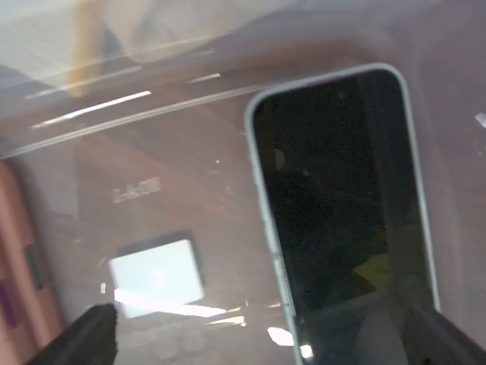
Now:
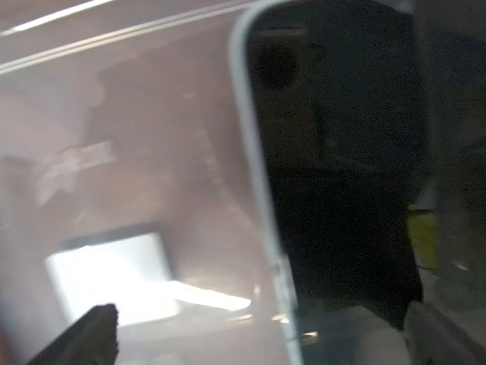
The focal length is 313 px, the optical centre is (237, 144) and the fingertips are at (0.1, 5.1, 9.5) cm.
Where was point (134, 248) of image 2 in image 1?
[171, 251]
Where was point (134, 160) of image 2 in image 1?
[174, 190]
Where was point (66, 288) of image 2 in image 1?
[121, 283]
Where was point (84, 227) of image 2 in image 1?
[136, 238]
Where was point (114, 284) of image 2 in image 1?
[156, 278]
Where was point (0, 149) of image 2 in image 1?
[79, 184]
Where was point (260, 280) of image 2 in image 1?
[259, 271]
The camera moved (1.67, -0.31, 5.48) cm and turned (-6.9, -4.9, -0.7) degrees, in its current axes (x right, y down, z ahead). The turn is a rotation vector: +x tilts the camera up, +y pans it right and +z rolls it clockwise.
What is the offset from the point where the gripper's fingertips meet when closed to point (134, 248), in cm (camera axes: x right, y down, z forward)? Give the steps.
In image 1: (171, 251)
Lens distortion: small
With the camera's turn undone = (171, 251) rotated by (6.9, 4.9, 0.7) degrees = (199, 209)
Parallax in x = 199 - 134 = 65 px
Pixels from centre = 199 - 237 = -38 px
Depth = (focal length * move right - pixels from centre * move ahead) / parallax = (313 * 1.67 - (-38) * 5.48) / 65 = (522.71 - (-208.24)) / 65 = 730.95 / 65 = 11.2 cm
Right of the camera: about -3.7 cm
Down from the camera: about 3.5 cm
From the fingertips = (right, down, depth) - fingertips = (-3.7, 3.5, 11.2) - (0.1, 5.1, 9.5) = (-3.8, -1.6, 1.7) cm
Is that point where the fingertips would close? no
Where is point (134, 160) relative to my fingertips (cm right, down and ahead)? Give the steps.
In image 1: (174, 190)
Lens distortion: small
With the camera's turn undone = (174, 190) rotated by (6.9, 4.9, 0.7) degrees = (202, 151)
Parallax in x = 202 - 134 = 68 px
Pixels from centre = 202 - 237 = -35 px
Depth = (focal length * move right - pixels from centre * move ahead) / parallax = (313 * 1.67 - (-35) * 5.48) / 68 = (522.71 - (-191.8)) / 68 = 714.51 / 68 = 10.5 cm
Right of the camera = (x - centre x) * depth / focal length = (134 - 237) * 10.5 / 313 = -3.5 cm
Down from the camera = (y - centre y) * depth / focal length = (160 - 144) * 10.5 / 313 = 0.5 cm
From the fingertips = (right, down, depth) - fingertips = (-3.5, 0.5, 10.5) - (0.1, 5.1, 9.5) = (-3.6, -4.6, 1.0) cm
Is that point where the fingertips would close? no
